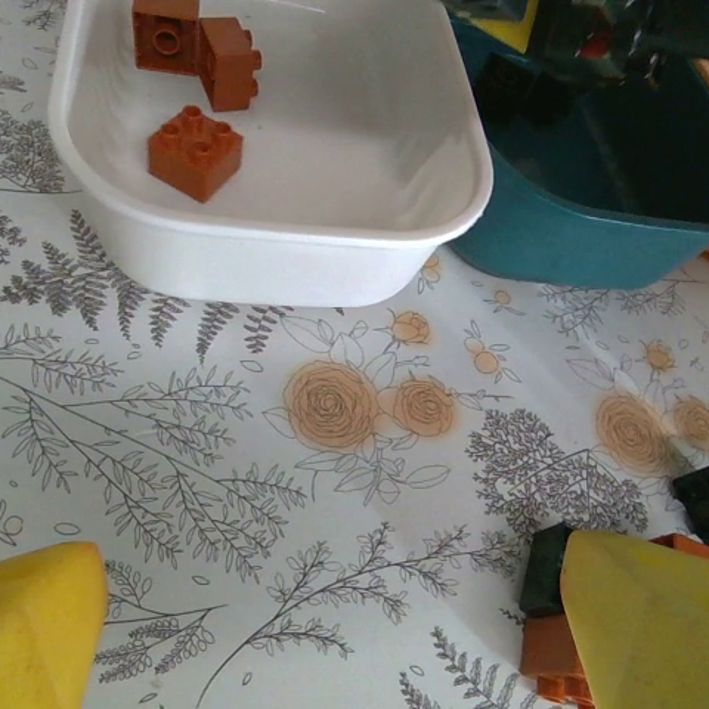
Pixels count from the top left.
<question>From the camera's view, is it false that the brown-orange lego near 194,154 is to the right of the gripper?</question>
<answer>yes</answer>
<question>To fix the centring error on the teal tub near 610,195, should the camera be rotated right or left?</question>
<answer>right</answer>
